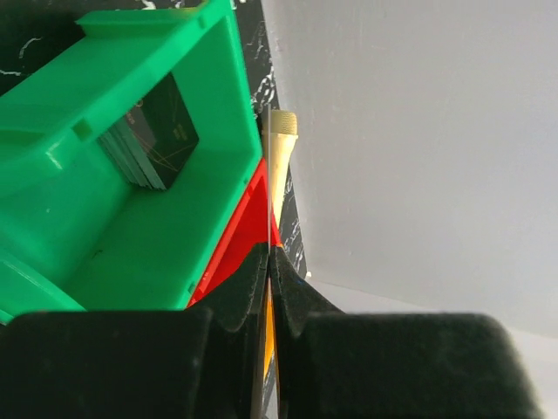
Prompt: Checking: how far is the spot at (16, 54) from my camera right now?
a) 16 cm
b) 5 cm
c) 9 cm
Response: a) 16 cm

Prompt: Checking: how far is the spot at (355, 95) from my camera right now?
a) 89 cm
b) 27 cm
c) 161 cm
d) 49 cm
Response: d) 49 cm

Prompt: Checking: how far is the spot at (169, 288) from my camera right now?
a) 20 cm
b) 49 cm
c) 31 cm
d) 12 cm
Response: a) 20 cm

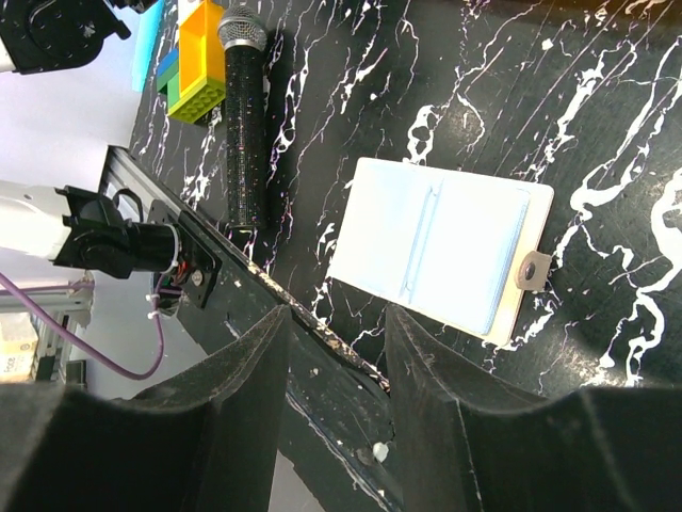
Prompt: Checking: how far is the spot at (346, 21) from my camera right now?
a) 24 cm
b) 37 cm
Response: b) 37 cm

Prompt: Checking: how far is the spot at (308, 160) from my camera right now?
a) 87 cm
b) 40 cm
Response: b) 40 cm

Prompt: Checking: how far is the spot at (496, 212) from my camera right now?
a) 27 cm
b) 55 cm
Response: a) 27 cm

